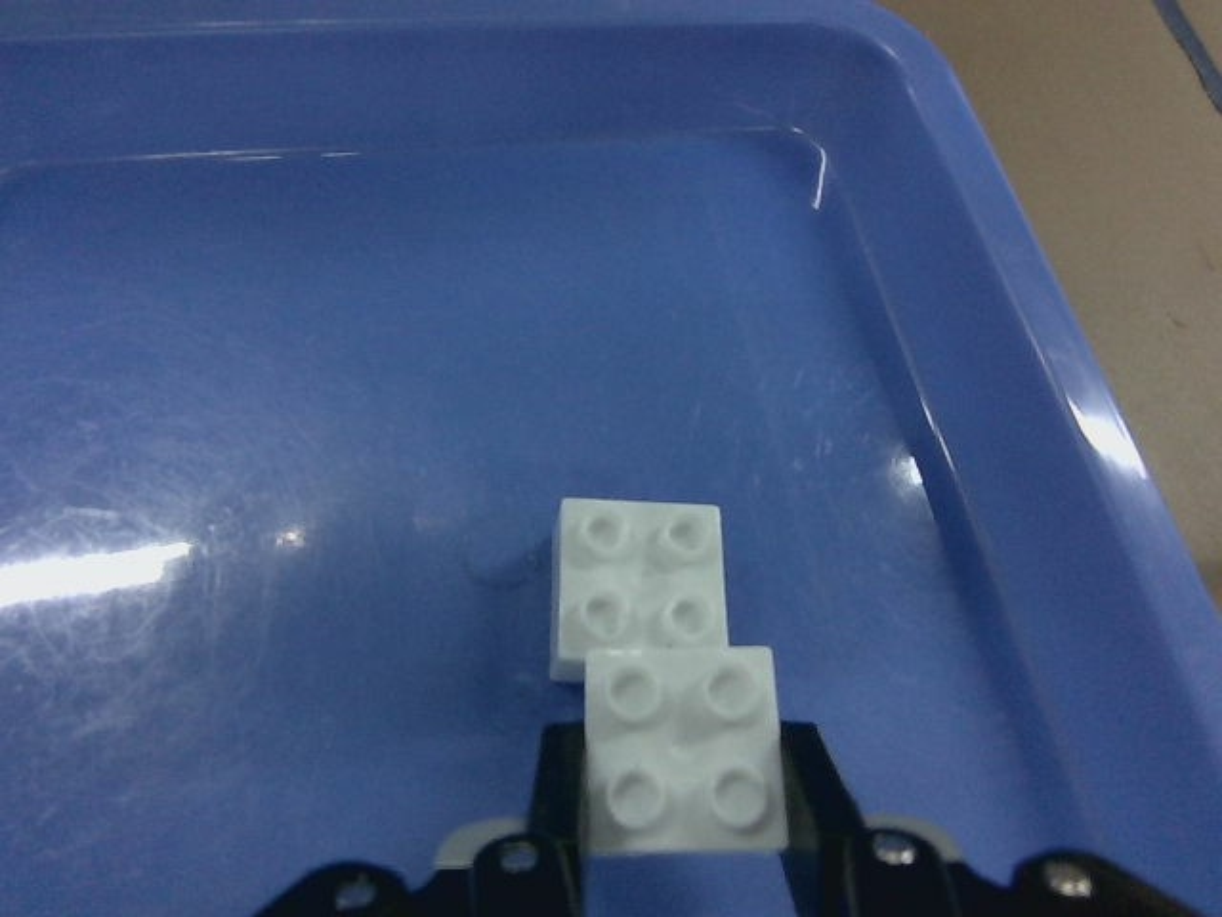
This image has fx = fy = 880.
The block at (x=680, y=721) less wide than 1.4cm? No.
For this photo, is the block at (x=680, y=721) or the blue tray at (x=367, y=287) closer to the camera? The block.
